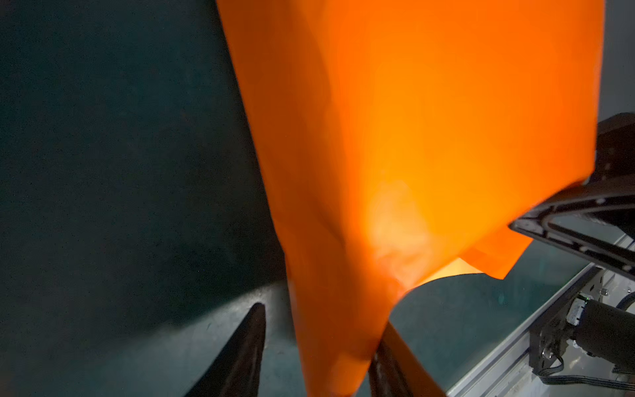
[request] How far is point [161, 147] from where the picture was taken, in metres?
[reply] Approximately 0.093 m.
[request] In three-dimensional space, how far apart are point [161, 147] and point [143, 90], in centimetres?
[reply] My estimate is 2.1 cm.
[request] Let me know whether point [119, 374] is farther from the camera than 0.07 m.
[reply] yes
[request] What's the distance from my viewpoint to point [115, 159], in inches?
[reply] About 3.4 in from the camera.
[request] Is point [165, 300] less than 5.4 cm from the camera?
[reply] no
